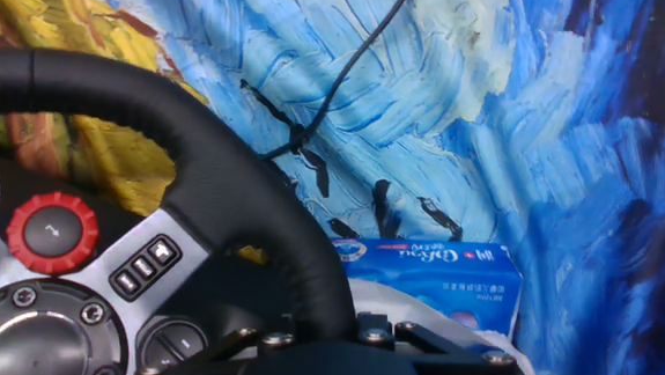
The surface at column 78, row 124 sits 33.0 centimeters from the camera.
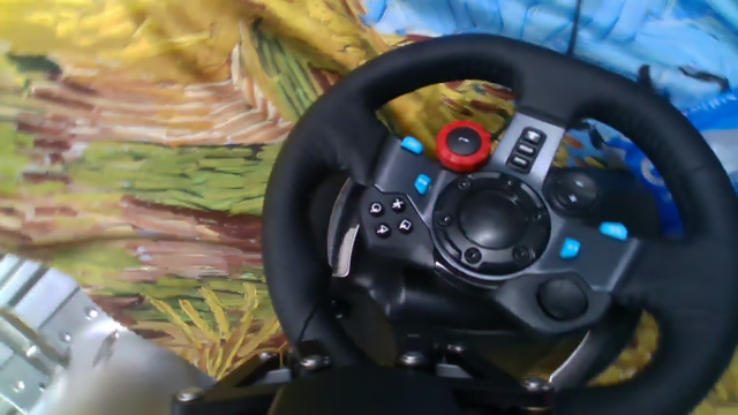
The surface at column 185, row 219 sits 49.9 centimeters from the camera.
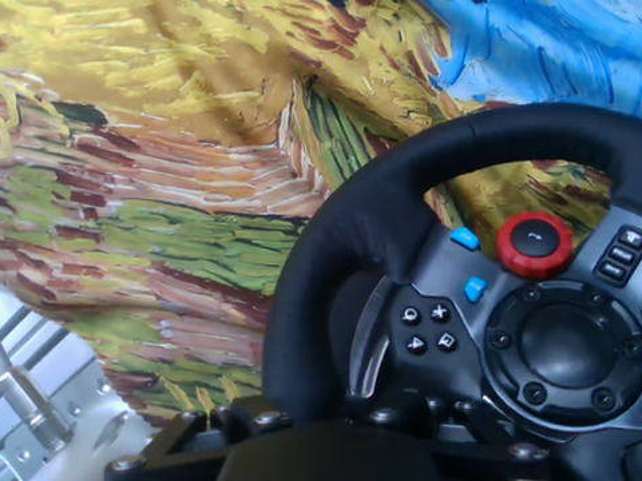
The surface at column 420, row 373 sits 27.7 centimeters from the camera.
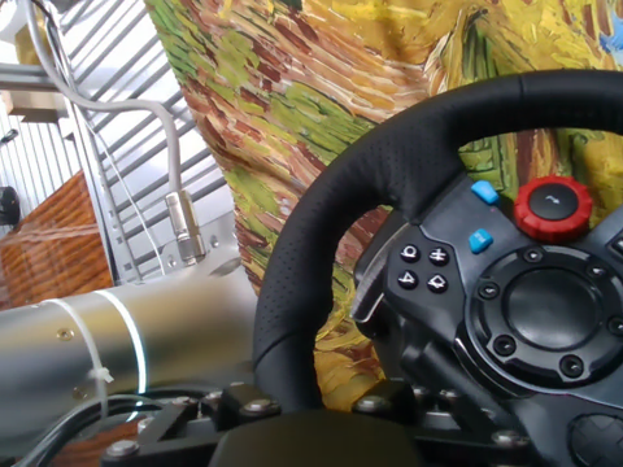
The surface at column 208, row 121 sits 64.2 centimeters from the camera.
